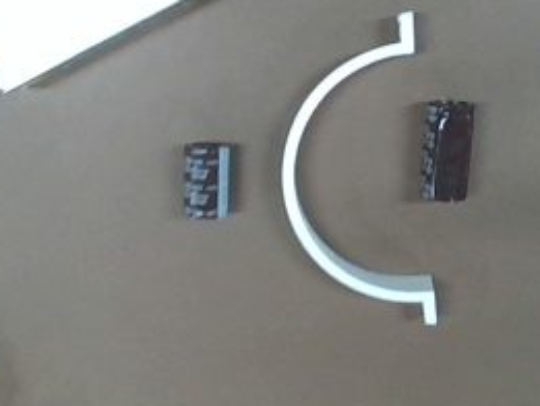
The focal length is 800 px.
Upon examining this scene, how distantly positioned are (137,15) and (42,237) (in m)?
0.172

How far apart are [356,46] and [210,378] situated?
0.819 feet

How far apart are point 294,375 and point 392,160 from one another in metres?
0.165

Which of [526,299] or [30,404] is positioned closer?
[526,299]

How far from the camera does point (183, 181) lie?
1.762 feet

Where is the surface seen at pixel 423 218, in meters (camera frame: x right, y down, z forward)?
(0.102, 0.010, 0.533)

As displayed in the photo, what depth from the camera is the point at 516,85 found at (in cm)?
51.1

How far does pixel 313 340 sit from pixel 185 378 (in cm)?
9.5

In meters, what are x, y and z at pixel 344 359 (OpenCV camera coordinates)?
(0.052, 0.108, 0.558)

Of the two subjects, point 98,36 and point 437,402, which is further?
point 437,402

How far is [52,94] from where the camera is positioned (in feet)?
1.737

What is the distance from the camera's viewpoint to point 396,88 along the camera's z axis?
51.6cm

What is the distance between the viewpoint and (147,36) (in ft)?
1.699

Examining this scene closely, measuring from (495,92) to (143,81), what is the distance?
0.228 meters

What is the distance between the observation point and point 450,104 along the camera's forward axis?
0.493m

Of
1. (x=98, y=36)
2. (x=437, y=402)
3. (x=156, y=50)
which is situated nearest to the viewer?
(x=98, y=36)

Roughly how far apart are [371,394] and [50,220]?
0.252 m

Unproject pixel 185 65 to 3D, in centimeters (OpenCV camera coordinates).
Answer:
(-5.5, -8.9, 52.1)

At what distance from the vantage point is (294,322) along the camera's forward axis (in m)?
0.554

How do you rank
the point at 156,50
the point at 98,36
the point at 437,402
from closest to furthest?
the point at 98,36 < the point at 156,50 < the point at 437,402

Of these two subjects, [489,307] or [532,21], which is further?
[489,307]

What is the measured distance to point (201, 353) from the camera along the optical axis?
56.3 cm

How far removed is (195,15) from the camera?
1.684 ft
